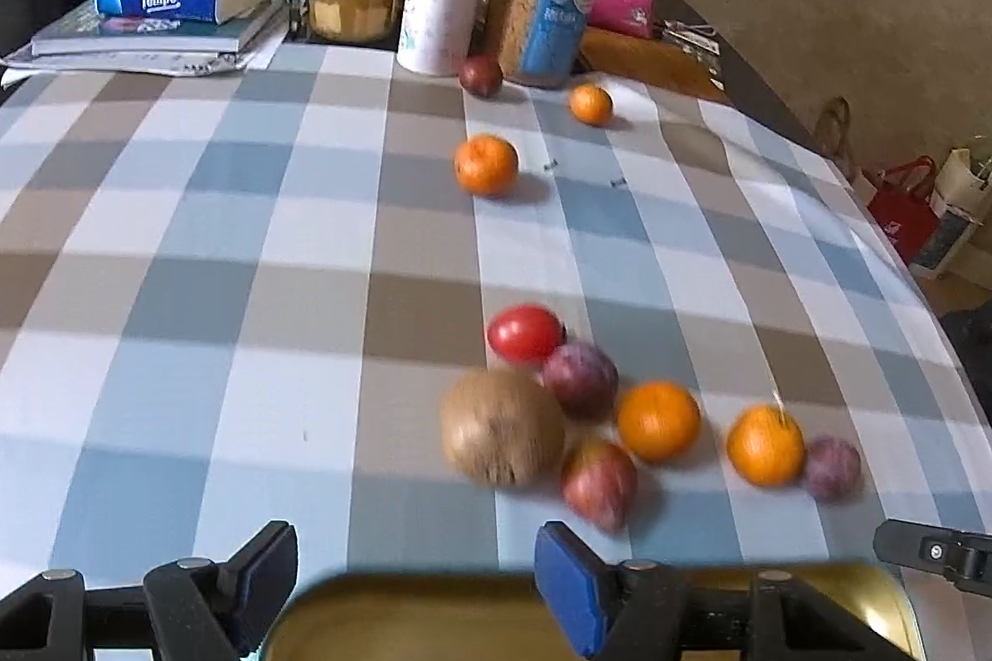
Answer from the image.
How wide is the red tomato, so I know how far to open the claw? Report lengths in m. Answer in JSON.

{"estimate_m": 0.033}

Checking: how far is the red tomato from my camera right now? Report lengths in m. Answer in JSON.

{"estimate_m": 0.295}

